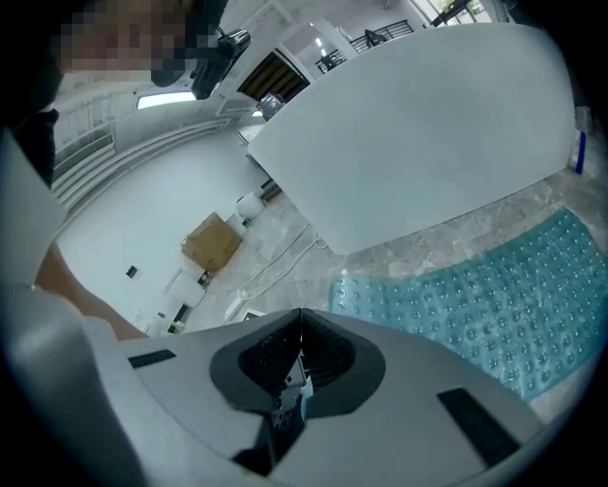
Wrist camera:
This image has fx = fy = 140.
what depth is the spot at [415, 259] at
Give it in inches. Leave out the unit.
16.1
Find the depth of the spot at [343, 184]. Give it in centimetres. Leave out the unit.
41.3
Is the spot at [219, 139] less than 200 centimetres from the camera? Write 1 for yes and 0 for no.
0
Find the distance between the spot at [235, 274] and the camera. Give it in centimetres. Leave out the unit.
136.0
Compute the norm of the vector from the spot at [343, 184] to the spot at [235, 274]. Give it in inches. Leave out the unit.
53.9
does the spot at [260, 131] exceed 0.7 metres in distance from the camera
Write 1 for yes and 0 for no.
0
